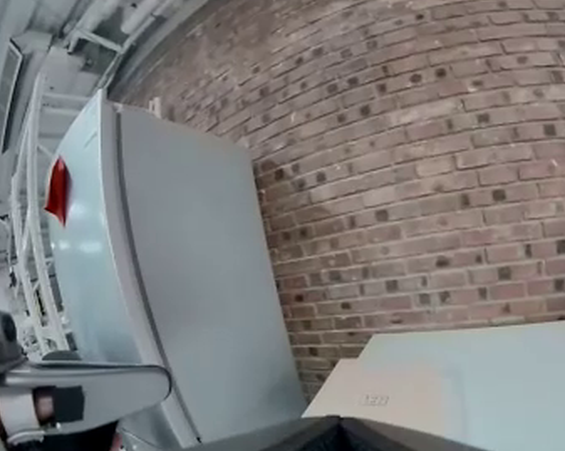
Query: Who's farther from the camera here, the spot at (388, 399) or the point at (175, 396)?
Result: The farther one is the point at (175, 396).
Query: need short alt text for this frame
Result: Tall pale cabinet-like unit by a brick wall
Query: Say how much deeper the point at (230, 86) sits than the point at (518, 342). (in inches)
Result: It's 27.5 in deeper.
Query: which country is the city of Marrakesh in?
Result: Marrakesh is in Morocco.
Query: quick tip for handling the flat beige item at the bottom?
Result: Grip by an edge, lift gently
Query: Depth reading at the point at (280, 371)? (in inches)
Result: Depth: 31.4 in.
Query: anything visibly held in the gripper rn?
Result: No, I can't see anything held in the gripper.
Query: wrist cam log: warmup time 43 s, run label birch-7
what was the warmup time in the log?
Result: The warmup time was 43 s.
